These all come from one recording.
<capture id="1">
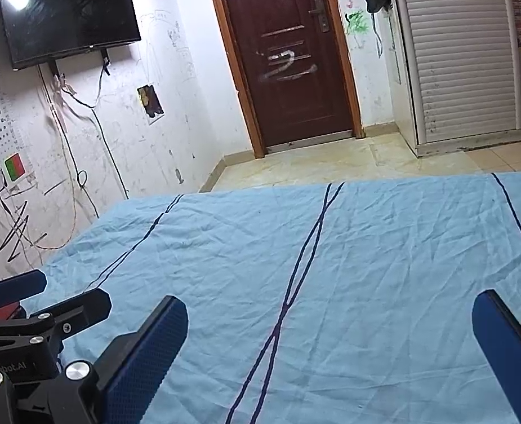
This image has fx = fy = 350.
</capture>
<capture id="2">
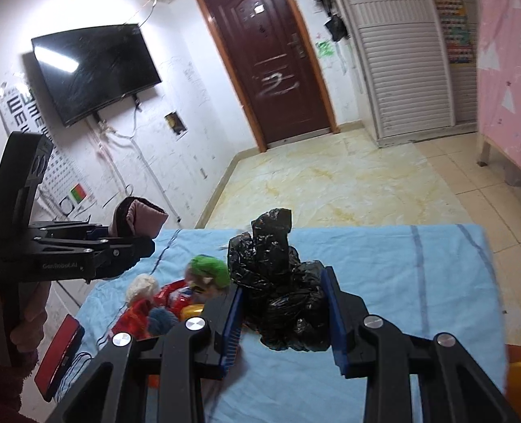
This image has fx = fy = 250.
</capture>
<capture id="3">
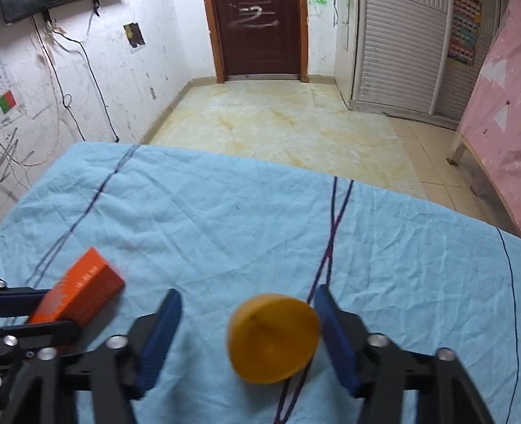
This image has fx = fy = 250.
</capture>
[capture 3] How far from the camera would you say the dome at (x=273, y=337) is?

Close to 0.09 m.

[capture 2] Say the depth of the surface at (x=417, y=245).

Depth: 0.22 m.

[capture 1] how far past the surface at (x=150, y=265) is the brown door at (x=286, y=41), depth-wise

That's about 2.09 m.

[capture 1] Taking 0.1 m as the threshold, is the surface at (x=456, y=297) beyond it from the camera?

Yes

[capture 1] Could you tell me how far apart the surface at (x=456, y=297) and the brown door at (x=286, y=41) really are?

They're about 2.60 m apart.

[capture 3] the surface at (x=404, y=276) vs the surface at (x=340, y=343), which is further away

That would be the surface at (x=404, y=276).

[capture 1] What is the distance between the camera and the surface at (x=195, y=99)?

Depth: 2.51 m.

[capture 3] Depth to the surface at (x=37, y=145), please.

The depth is 0.70 m.

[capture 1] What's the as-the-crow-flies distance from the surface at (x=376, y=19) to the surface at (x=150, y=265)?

I'd say 2.39 m.

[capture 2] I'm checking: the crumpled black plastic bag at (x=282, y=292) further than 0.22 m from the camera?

No

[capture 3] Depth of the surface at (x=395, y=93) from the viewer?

That's 1.65 m.

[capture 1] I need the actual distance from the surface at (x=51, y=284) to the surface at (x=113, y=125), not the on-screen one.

The distance is about 1.38 m.

